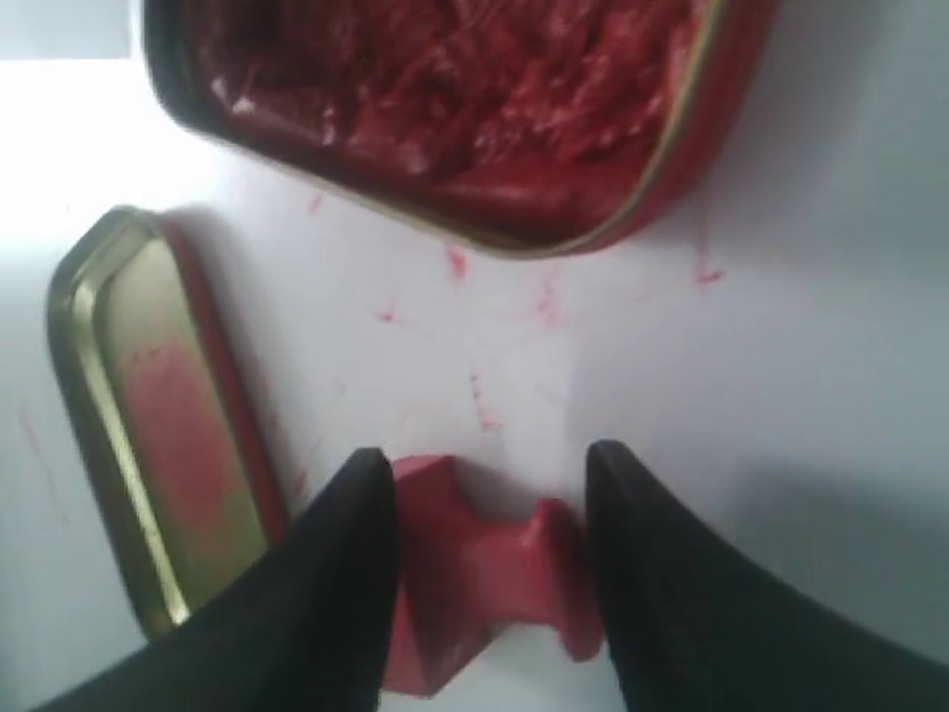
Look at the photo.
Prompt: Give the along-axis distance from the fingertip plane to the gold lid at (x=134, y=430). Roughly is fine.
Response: 109 millimeters

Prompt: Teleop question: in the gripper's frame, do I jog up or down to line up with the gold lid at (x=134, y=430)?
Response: down

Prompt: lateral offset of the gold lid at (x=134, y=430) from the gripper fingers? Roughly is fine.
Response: 108 millimeters left

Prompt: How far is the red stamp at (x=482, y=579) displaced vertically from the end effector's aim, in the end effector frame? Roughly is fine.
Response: 9 millimeters down

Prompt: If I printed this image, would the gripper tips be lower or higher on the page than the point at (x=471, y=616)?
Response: higher

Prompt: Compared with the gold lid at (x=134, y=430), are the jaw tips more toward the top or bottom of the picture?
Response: bottom

